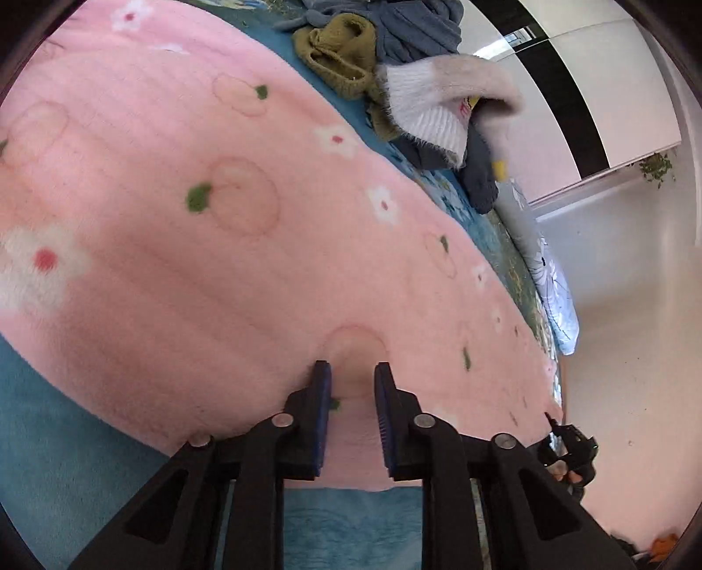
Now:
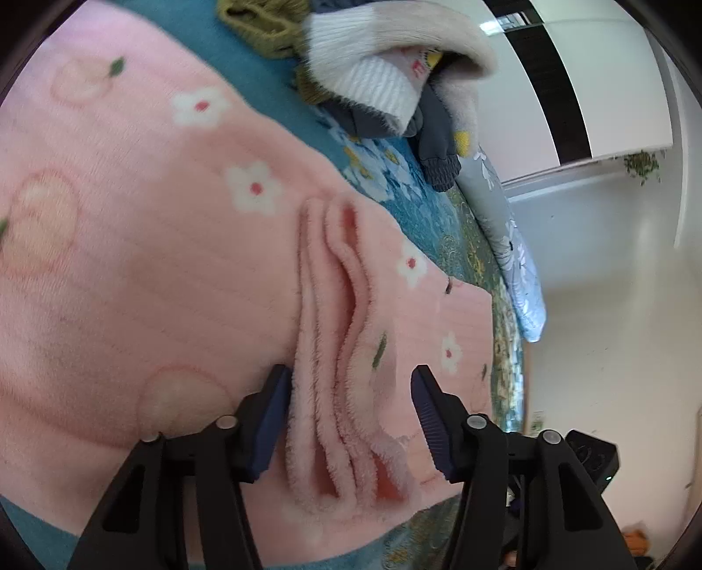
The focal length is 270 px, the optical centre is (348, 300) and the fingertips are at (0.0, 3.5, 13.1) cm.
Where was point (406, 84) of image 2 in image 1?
[459, 126]
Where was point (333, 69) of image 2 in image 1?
[409, 115]
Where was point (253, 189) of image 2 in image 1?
[383, 205]
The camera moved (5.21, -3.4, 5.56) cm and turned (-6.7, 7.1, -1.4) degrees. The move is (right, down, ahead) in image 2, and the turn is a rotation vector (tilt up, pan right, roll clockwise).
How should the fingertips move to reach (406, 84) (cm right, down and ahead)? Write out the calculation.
Match in image 1: (459, 126)
Lens distortion: too large to triangulate
Estimated depth ≈ 18.6 cm
Right of the camera ≈ 5.3 cm
Down from the camera ≈ -20.0 cm
From the fingertips = (right, down, depth) − fingertips = (5.3, -20.0, 18.6) − (0.0, 3.5, 13.1) = (5.3, -23.5, 5.5) cm
Between the fingers? no
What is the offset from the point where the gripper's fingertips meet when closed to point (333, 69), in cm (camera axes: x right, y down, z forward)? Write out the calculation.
Match in image 1: (409, 115)
Lens distortion: too large to triangulate
Estimated depth ≈ 15.4 cm
Right of the camera ≈ -1.2 cm
Down from the camera ≈ -18.2 cm
From the fingertips = (right, down, depth) − fingertips = (-1.2, -18.2, 15.4) − (0.0, 3.5, 13.1) = (-1.2, -21.7, 2.3) cm
Between the fingers? no
